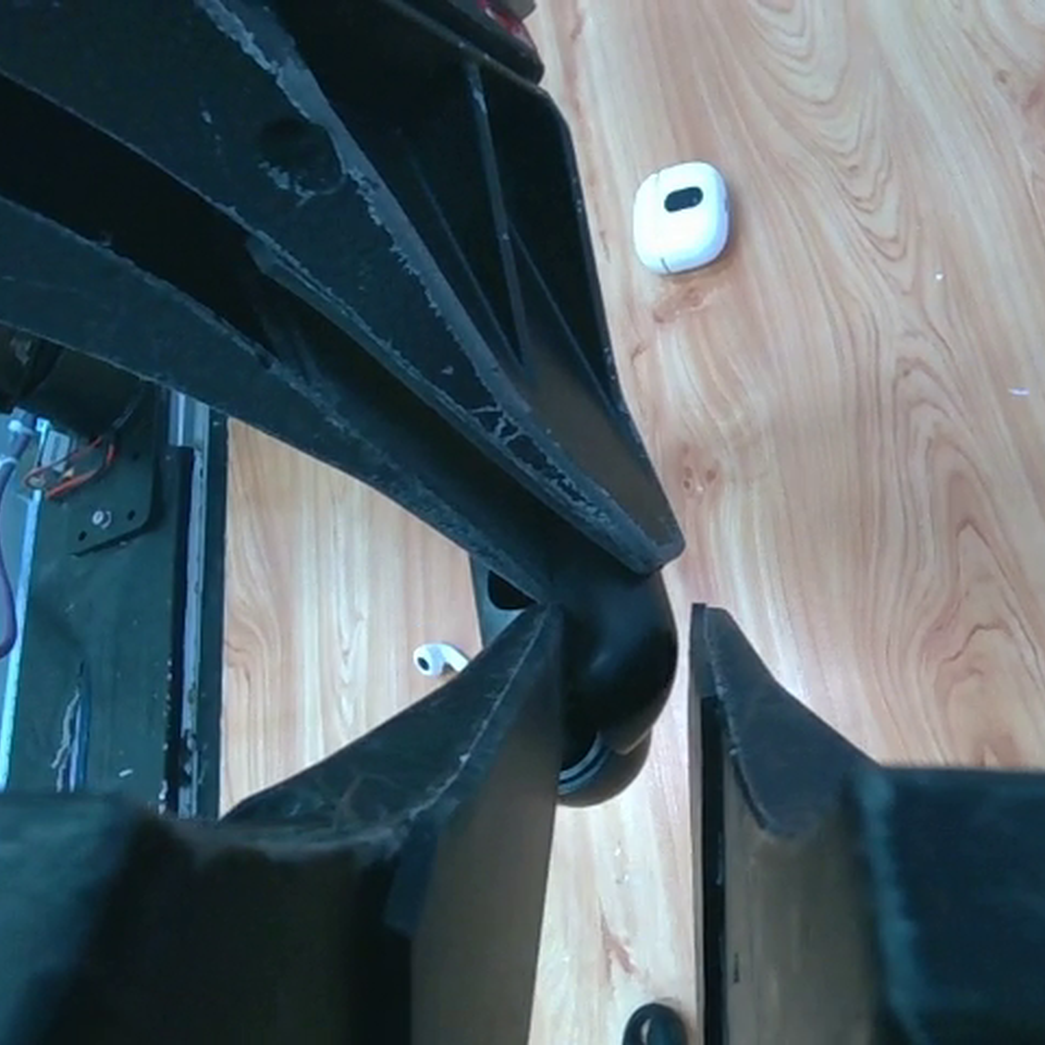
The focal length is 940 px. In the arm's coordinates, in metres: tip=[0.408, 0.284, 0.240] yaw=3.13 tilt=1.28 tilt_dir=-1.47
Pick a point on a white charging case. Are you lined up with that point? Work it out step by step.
White charging case: at (680, 207)
Going straight down, the gripper lands at: (617, 630)
Error right in the picture ≈ -0.059 m (measured parallel to the ground, though from here the point appears right of the landing spot)
Error up in the picture ≈ 0.263 m
Picture right, in the arm's axes = (cos(yaw), sin(yaw)) = (cos(3.13), sin(3.13)) = (-1.000, 0.012)
Picture up, in the arm's axes = (-sin(yaw), cos(yaw)) = (-0.012, -1.000)
Move = error right * picture right + error up * picture up = -0.059 * (-1.000, 0.012) + 0.263 * (-0.012, -1.000) = (0.056, -0.264) m
New position = tip + move = (0.408, 0.284) + (0.056, -0.264) = (0.464, 0.020) m
Length of the move = sqrt(0.056^2 + (-0.264)^2) = 0.270 m
Lined up (within 0.02 m)? 0.270 >= 0.02, so no
